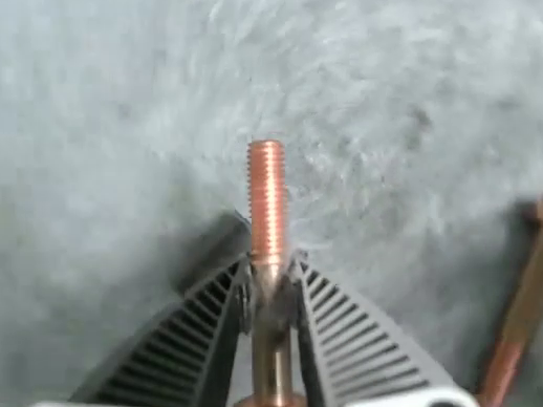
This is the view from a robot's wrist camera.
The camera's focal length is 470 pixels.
Which is farther from the spot the photo was taken from, the surface at (537, 327) or the surface at (42, 385)? Reply in plain English. Of the surface at (537, 327) and the surface at (42, 385), the more distant from the viewpoint is the surface at (42, 385).
How far into the scene is the surface at (52, 391), counting from the camera? Reply in plain English. Judging by eye, the surface at (52, 391) is 17.9 cm from the camera.
What's the range from the camera to the surface at (202, 252)? Reply in plain English. The distance from the camera to the surface at (202, 252) is 17.1 cm.
Camera-to-surface at (461, 208) range? Reply in plain English. Judging by eye, the surface at (461, 208) is 16.6 cm from the camera.
